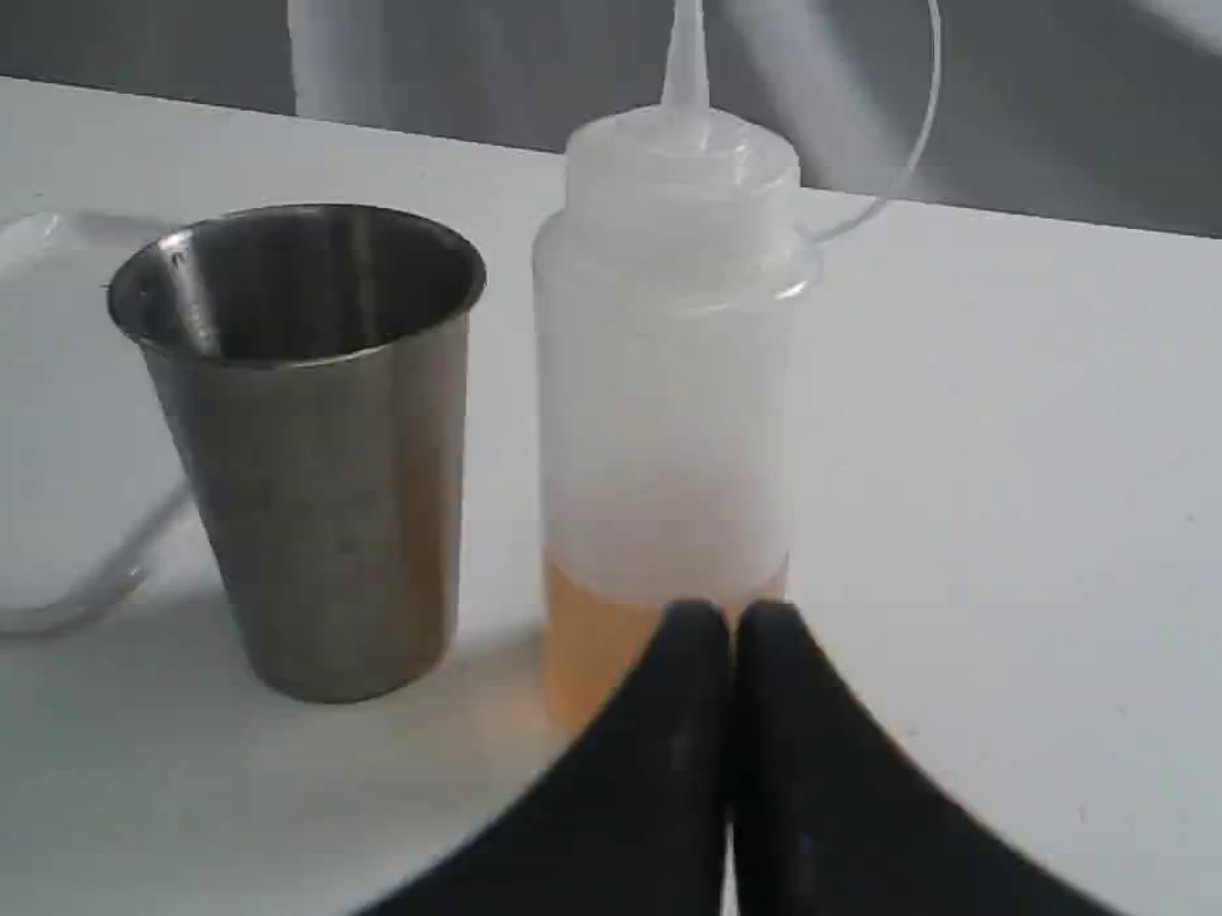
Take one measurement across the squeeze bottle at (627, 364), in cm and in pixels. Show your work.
True span ≈ 5.9 cm
Endpoints: (537, 367), (788, 361)
Apparent span = √((788 − 537)² + (367 − 361)²) = 251 px
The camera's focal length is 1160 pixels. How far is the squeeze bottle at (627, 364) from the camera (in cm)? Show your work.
Depth = focal length × true span ÷ apparent span = 1160 × 5.9 ÷ 251 = 27.3 cm
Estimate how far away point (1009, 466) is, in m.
0.473
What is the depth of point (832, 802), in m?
0.077
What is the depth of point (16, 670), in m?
0.337
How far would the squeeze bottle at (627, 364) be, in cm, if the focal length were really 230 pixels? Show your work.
Depth = focal length × true span ÷ apparent span = 230 × 5.9 ÷ 251 = 5.4 cm
